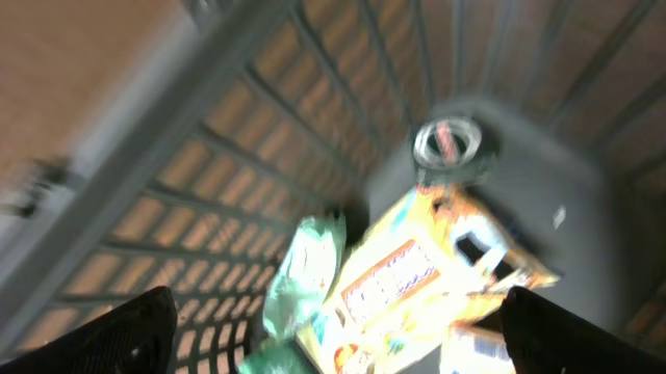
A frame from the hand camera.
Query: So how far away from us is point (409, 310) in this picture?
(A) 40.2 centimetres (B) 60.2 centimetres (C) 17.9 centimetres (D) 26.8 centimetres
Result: D
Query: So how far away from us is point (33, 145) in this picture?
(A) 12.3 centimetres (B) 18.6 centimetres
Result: A
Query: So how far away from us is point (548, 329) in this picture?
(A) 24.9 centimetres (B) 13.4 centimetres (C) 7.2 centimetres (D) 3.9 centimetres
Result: C
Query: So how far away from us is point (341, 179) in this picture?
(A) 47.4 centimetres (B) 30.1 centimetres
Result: B
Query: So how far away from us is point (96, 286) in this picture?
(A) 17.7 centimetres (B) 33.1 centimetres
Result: A
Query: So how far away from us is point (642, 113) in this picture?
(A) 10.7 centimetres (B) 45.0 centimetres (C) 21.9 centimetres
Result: C
